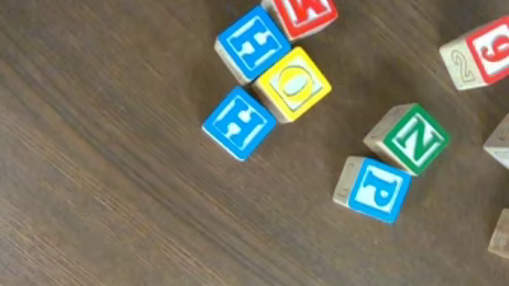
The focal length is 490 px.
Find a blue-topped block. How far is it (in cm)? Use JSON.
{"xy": [252, 46], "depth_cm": 26.9}
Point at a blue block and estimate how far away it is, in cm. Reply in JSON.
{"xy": [243, 123], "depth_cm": 27.1}
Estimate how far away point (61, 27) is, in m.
0.290
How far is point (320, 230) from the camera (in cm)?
31.0
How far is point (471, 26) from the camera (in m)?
0.307
